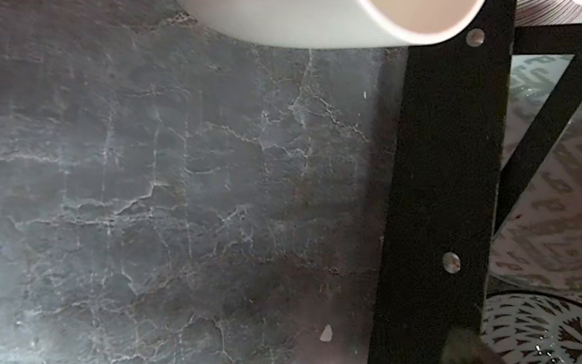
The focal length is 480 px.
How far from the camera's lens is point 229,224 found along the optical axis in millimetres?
227

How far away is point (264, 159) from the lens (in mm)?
234

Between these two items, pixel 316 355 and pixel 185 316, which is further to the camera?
pixel 316 355

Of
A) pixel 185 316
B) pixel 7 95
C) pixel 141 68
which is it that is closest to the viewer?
pixel 7 95

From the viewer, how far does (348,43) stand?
14.1 cm

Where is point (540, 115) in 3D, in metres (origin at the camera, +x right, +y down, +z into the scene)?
(0.101, -0.029, 0.223)

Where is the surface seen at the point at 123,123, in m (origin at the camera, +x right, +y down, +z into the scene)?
(-0.067, -0.021, 0.183)

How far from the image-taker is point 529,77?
0.249m

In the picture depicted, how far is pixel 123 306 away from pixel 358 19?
5.56 inches

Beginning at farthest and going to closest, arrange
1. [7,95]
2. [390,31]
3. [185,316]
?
[185,316] → [7,95] → [390,31]

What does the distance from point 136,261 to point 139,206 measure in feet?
0.069

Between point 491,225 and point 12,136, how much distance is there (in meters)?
0.193

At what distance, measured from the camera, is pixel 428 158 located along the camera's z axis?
247 mm

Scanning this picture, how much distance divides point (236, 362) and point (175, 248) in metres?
0.064

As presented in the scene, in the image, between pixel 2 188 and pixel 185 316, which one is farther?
pixel 185 316

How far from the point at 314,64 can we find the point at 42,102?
0.137 m

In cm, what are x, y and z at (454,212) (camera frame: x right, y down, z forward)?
(6.9, 1.0, 23.7)

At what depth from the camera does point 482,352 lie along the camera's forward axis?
0.322 ft

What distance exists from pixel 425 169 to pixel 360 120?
0.046m

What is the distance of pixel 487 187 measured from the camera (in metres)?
0.228

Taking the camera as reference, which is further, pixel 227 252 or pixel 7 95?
pixel 227 252

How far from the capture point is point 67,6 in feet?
0.525

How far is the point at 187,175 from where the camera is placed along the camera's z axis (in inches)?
8.15
